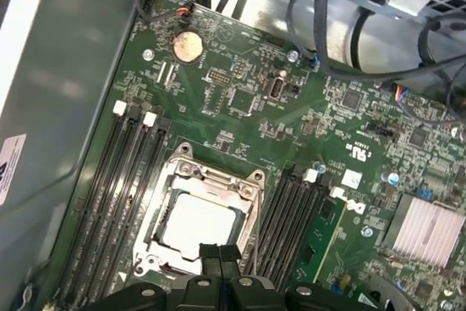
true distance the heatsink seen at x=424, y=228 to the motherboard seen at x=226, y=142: 15.9cm
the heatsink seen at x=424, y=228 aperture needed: 4.9cm
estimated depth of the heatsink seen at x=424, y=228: 24.2cm
